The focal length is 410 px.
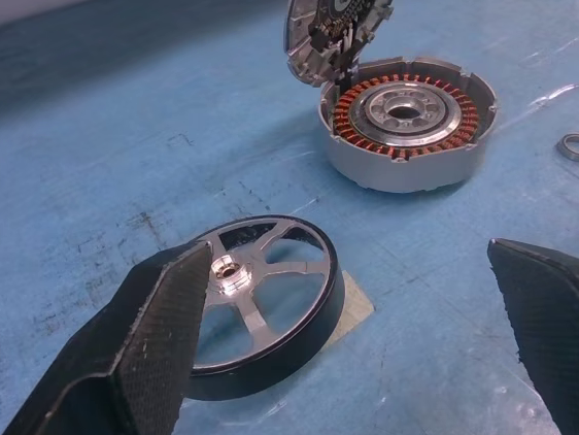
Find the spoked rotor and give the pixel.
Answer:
(260, 301)

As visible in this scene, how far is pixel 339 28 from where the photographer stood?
20.6 centimetres

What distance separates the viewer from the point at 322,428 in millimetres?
145

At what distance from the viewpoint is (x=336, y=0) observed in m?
0.191

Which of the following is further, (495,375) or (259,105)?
(259,105)

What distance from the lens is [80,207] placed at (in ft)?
0.771

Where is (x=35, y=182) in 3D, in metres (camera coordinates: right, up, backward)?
(-0.158, 0.021, -0.254)

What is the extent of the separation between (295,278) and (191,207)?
7.7 cm

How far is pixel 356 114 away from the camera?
219 mm

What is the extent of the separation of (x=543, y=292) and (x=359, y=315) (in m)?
0.101

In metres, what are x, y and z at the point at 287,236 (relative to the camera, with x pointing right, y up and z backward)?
(-0.001, -0.009, -0.184)

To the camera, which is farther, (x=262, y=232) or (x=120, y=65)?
(x=120, y=65)

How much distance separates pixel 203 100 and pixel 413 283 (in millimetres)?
200

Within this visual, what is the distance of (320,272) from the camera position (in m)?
0.151

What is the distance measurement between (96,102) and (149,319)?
0.938 ft

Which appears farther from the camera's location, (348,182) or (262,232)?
(348,182)

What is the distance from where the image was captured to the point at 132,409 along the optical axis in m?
0.063

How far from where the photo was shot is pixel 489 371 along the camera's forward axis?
0.150 meters
